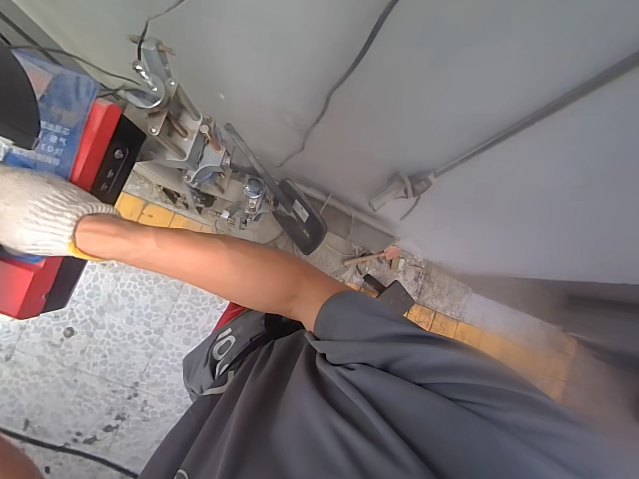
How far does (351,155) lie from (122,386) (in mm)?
1555

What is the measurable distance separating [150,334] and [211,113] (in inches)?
45.23

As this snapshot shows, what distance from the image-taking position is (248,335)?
0.499 m

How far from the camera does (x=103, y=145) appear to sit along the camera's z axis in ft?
1.202

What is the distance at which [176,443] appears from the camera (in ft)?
1.051

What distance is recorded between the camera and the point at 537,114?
1.376 ft

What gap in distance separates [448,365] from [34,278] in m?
0.480

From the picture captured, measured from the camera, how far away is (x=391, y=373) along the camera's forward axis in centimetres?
24.0

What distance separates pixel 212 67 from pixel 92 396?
160.9 centimetres

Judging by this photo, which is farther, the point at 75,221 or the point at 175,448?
the point at 175,448

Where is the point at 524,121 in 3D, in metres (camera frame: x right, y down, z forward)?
(0.327, -0.188, 0.441)

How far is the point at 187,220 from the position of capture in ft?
4.750

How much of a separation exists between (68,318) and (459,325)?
210.1cm

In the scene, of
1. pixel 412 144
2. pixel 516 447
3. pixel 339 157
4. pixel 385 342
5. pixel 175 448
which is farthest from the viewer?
pixel 339 157

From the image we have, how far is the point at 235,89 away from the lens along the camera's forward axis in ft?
2.691

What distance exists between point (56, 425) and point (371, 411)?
1873mm

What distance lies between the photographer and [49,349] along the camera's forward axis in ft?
4.411

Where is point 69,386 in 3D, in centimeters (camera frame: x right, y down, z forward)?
(-121.8, 71.5, 134.6)

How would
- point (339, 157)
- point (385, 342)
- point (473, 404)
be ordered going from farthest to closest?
point (339, 157)
point (385, 342)
point (473, 404)

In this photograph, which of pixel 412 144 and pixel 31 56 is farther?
pixel 412 144

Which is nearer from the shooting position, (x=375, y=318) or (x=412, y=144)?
(x=375, y=318)

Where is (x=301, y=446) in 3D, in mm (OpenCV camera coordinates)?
(-15, 173, 230)

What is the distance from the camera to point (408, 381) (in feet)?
0.752
